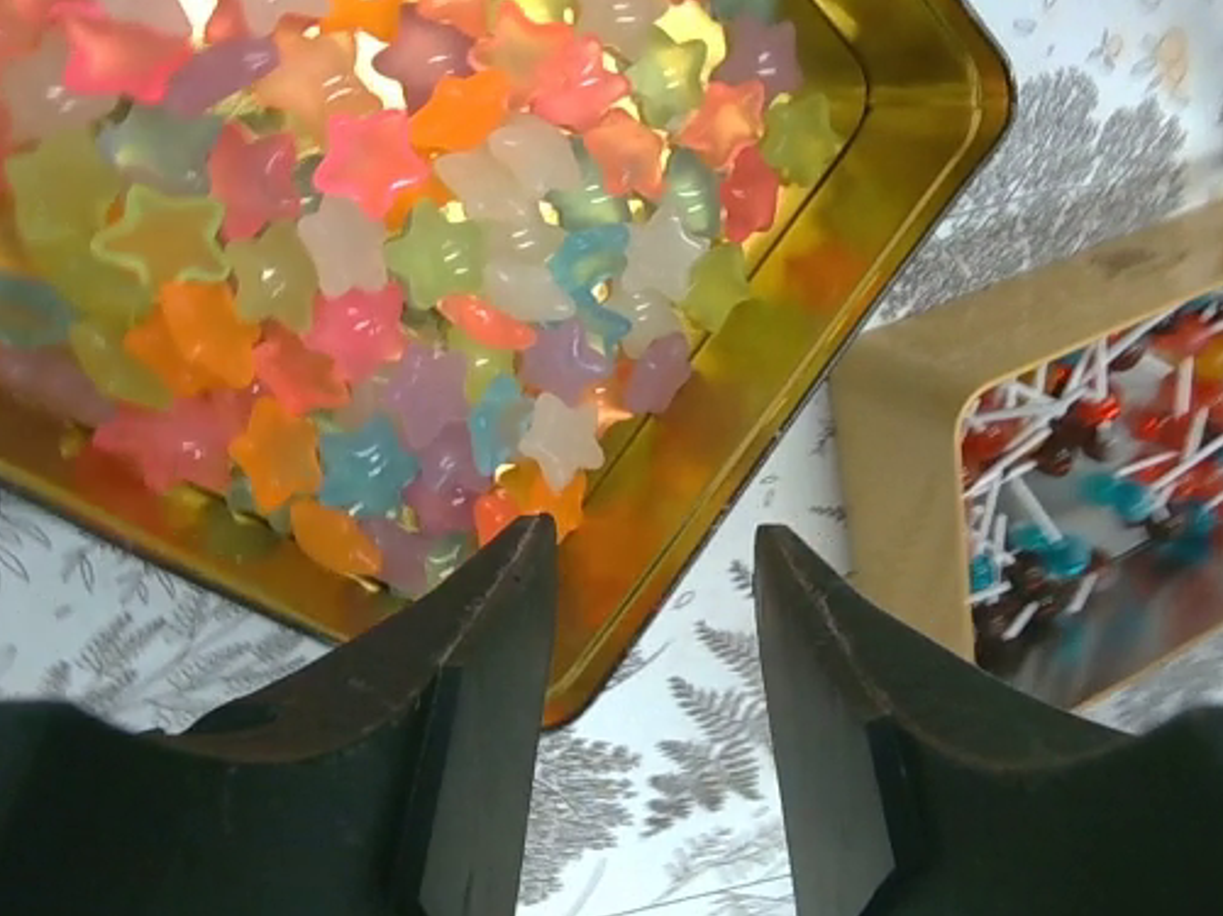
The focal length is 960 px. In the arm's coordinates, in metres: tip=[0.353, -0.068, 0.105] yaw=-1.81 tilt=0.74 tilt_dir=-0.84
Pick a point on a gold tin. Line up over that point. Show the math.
Gold tin: pixel (911, 74)
Going straight down, the gripper lands at: (510, 427)
Gap right in the image ≈ 0.094 m
Gap up in the image ≈ 0.074 m
Image right, in the arm's axes = (cos(yaw), sin(yaw)) = (cos(-1.81), sin(-1.81)) = (-0.237, -0.972)
Image up, in the arm's axes = (-sin(yaw), cos(yaw)) = (0.972, -0.237)
Move = gap right * image right + gap up * image up = 0.094 * (-0.237, -0.972) + 0.074 * (0.972, -0.237) = (0.050, -0.109) m
Goal = tip + move = (0.353, -0.068) + (0.050, -0.109) = (0.403, -0.177) m
Distance to move = sqrt(0.050^2 + (-0.109)^2) = 0.120 m
Already lined up (within 0.02 m)? 0.120 >= 0.02, so no
